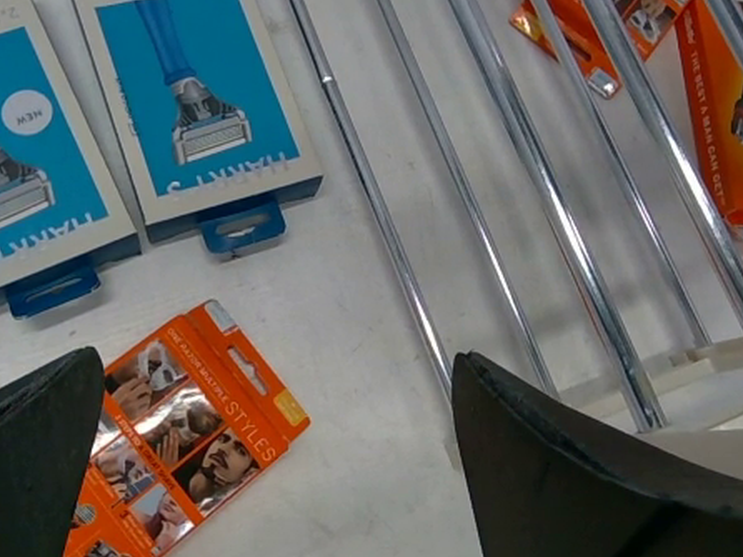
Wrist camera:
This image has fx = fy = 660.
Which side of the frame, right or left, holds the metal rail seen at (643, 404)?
right

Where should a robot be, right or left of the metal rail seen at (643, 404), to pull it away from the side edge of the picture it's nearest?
left

